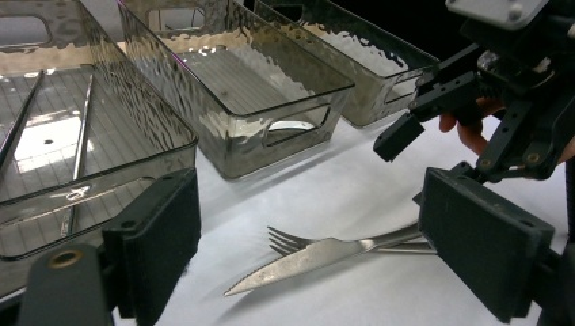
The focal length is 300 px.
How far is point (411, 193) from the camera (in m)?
0.321
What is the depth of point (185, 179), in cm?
8.6
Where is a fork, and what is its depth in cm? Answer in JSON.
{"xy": [288, 243], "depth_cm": 24.2}
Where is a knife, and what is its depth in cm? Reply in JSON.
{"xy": [330, 250], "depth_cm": 23.0}
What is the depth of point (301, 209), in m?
0.273
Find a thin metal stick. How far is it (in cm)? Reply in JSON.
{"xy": [79, 166], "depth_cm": 24.9}
